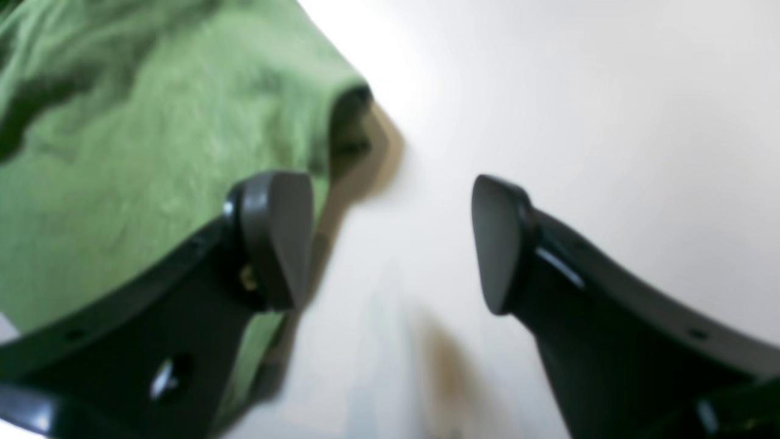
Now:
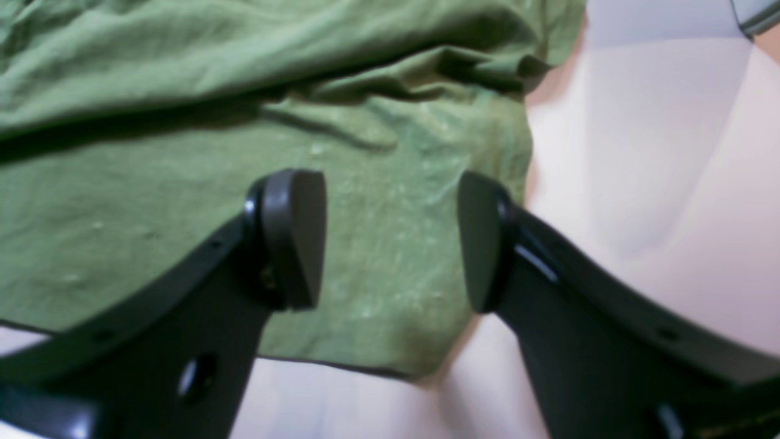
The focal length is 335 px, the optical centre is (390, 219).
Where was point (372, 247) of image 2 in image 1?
hidden
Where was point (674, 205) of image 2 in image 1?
out of view
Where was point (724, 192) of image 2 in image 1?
out of view
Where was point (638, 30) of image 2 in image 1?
out of view
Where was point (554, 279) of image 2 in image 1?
on the gripper
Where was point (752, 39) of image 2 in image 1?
out of view
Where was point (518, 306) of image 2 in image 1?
on the gripper
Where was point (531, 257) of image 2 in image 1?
on the gripper
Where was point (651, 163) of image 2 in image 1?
out of view
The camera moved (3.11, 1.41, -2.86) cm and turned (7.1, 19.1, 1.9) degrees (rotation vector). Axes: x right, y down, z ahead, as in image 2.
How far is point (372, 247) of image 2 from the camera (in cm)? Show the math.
Match in image 1: hidden, so can't triangulate
Estimated depth ≈ 20.8 cm
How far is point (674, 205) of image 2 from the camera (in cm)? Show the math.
Match in image 1: out of view, so can't triangulate
Estimated depth ≈ 24.7 cm
